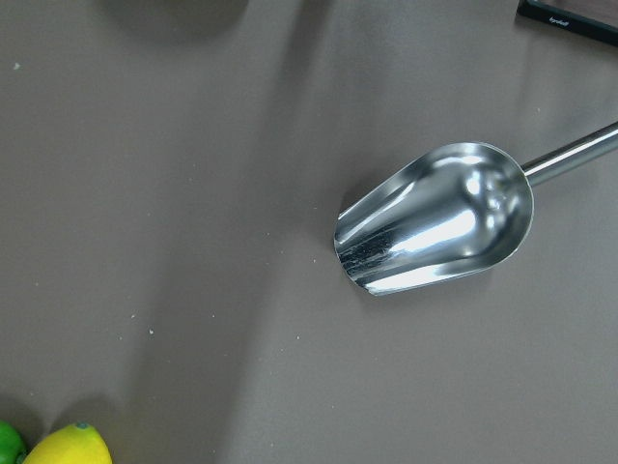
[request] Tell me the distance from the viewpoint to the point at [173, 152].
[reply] 36.8 cm.
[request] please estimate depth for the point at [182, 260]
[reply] Depth: 36.5 cm.
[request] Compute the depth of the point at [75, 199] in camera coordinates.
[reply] Its depth is about 36.6 cm.
